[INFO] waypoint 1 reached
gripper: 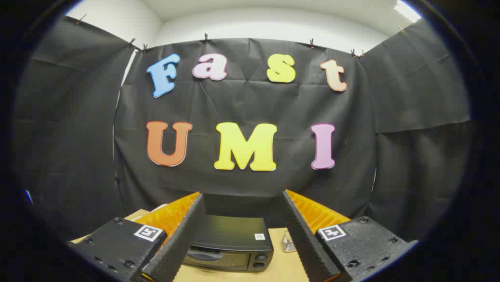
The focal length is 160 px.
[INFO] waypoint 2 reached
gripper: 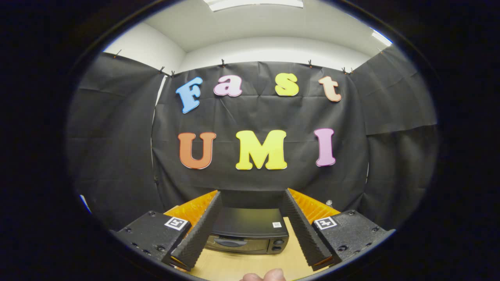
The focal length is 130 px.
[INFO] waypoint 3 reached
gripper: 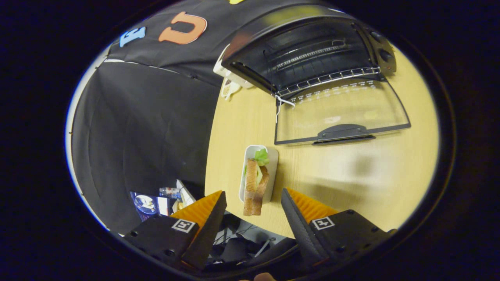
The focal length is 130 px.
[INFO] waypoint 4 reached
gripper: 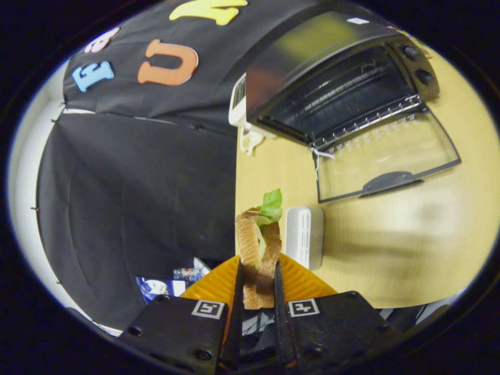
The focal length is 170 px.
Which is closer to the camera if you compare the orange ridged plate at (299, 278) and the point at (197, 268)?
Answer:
The orange ridged plate at (299, 278)
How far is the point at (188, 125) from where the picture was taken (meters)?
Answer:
Roughly 0.842 metres
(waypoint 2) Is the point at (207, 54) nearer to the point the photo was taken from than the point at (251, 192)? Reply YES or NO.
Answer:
NO
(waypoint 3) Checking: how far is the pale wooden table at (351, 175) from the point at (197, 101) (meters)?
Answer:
Roughly 0.946 metres
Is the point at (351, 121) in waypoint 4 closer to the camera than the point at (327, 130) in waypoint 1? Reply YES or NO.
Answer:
YES
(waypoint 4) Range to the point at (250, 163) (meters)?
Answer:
Roughly 0.666 metres
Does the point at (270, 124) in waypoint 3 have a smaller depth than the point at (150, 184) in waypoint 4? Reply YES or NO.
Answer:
YES
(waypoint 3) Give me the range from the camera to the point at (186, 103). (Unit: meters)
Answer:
Roughly 0.746 metres
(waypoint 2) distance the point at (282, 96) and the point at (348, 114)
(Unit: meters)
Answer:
Roughly 0.568 metres
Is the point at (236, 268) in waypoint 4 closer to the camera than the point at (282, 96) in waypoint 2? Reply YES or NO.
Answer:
YES
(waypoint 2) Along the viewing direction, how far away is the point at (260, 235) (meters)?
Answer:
Roughly 0.311 metres
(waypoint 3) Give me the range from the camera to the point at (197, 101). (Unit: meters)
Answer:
Roughly 0.794 metres
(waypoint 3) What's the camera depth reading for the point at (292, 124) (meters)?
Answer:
Roughly 0.286 metres
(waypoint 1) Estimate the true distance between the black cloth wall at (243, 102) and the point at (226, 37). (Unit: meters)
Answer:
Roughly 0.667 metres
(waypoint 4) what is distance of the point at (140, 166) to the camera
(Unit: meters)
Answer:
Roughly 0.752 metres
